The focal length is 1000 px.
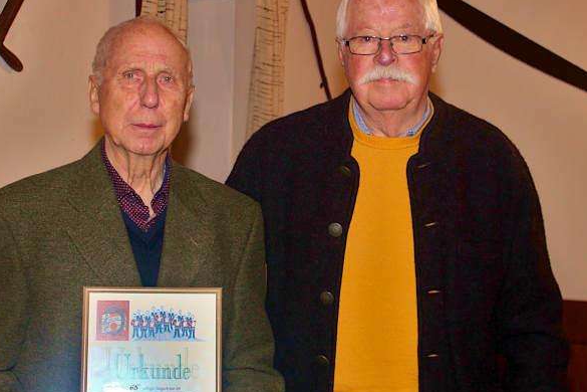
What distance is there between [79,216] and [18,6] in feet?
4.78

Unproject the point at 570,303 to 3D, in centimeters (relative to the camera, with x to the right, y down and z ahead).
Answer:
(142, 55, 512)

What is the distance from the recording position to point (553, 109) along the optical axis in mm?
5213

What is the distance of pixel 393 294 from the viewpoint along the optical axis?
198 centimetres

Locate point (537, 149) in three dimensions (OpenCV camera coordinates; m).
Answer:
(1.28, -0.25, 5.25)

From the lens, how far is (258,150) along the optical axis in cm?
217

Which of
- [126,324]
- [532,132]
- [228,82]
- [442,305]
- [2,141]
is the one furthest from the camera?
[532,132]

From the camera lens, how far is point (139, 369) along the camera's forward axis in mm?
1666

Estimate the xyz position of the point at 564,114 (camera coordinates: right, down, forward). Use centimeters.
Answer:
(142, -43, 520)

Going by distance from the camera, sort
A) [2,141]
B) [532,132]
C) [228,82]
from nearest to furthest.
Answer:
1. [2,141]
2. [228,82]
3. [532,132]

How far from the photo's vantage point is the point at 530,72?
17.2 ft

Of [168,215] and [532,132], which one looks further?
[532,132]

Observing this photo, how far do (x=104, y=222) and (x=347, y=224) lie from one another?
506 mm

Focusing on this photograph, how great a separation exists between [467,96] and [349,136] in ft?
11.3

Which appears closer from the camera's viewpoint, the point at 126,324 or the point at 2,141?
the point at 126,324

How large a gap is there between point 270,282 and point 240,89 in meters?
2.46

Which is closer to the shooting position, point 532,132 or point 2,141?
point 2,141

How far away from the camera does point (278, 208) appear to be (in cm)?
209

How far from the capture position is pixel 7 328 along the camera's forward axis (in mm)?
1661

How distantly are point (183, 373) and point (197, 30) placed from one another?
3022 mm

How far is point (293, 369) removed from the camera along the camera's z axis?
79.2 inches

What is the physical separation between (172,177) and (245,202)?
0.53 feet

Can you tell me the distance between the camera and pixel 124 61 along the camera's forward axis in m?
1.78
